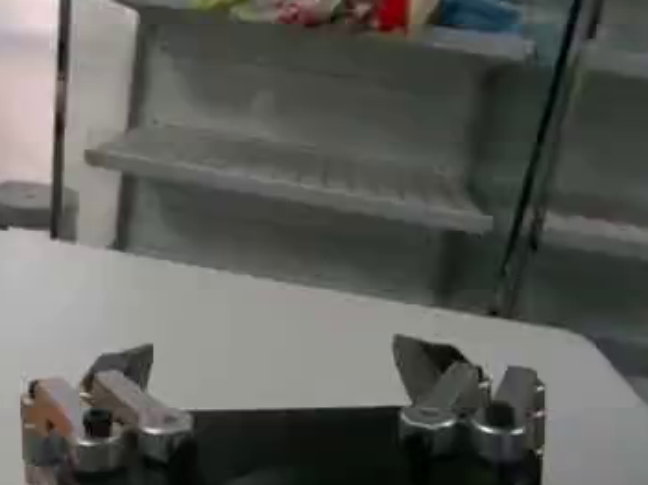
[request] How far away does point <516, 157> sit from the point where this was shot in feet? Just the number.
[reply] 4.2
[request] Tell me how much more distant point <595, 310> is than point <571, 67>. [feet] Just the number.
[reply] 1.0
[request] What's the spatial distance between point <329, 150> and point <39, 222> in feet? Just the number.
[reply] 2.7
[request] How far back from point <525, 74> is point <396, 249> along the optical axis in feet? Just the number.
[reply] 1.2
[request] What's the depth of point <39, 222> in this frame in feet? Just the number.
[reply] 5.3
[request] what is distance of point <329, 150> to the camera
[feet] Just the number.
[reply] 5.4
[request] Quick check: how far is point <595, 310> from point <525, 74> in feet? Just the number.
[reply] 1.8
